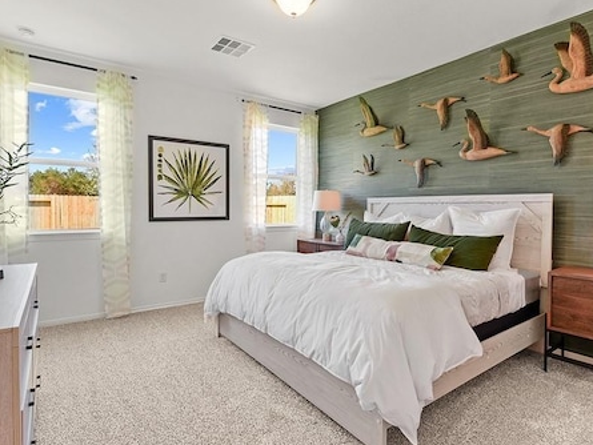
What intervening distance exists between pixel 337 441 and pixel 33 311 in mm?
1755

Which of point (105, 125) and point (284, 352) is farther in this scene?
point (105, 125)

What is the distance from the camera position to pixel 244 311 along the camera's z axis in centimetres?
271

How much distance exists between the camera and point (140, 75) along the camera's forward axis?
13.1 ft

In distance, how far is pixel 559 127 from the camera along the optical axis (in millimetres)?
2819

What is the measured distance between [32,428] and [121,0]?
2.75m

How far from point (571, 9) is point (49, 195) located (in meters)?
4.88

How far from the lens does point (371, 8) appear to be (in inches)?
105

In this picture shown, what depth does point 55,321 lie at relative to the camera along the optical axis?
362cm

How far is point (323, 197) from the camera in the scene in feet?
15.6

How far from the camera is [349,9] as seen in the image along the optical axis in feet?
8.82

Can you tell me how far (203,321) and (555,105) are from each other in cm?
378

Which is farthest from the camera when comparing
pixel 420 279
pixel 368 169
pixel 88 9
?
pixel 368 169

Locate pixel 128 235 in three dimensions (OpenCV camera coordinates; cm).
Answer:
(-180, 13, 391)

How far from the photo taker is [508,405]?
2.17 meters

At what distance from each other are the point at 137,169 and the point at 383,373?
11.4ft

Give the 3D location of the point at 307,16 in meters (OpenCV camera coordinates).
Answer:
(0.09, -1.65, 2.81)

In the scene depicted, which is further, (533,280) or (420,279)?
(533,280)

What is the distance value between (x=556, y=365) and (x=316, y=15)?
3.30 m

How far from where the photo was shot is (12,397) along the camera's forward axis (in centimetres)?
109

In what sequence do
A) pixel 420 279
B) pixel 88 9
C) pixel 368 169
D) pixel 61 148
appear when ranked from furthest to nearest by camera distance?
pixel 368 169, pixel 61 148, pixel 88 9, pixel 420 279

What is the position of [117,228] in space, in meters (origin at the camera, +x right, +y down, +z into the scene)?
(-1.89, 0.06, 3.86)

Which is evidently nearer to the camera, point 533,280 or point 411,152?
point 533,280
